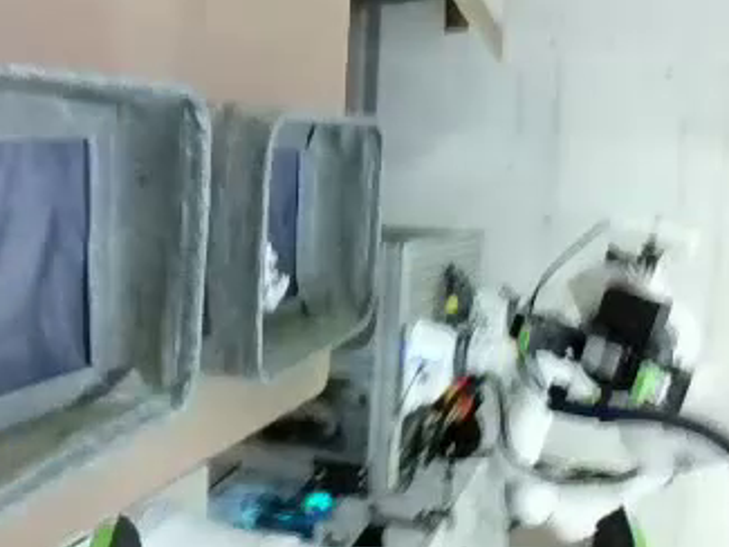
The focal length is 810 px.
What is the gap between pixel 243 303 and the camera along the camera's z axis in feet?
2.08

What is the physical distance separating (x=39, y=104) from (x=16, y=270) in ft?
0.34

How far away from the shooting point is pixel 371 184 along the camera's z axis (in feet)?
2.90

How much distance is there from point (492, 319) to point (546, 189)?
3.857ft

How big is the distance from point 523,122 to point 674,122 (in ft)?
2.11

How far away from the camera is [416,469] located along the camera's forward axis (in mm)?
2145

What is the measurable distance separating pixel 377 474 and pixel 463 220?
5.925 ft

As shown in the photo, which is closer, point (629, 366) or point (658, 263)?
point (629, 366)

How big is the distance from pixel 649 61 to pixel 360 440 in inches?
83.70

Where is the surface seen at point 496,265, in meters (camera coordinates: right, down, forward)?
(0.570, -0.037, 3.482)

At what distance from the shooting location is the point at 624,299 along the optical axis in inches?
25.92

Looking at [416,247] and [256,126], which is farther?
[416,247]

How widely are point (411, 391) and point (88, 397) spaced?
1.47 meters

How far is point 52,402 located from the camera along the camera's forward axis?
508 mm

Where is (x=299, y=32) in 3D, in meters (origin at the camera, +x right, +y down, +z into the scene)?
(-0.068, -0.259, 0.847)

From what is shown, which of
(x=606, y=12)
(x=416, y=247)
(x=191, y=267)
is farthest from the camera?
(x=606, y=12)

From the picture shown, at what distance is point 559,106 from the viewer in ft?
11.03

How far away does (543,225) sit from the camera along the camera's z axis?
3.41m

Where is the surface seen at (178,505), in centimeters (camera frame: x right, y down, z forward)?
(-21.9, 27.4, 92.0)

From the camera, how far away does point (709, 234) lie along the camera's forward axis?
3.18 meters

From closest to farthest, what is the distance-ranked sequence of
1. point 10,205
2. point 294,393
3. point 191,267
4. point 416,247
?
point 10,205 < point 191,267 < point 294,393 < point 416,247

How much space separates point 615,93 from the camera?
327.9 cm

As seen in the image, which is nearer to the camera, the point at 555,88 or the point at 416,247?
the point at 416,247
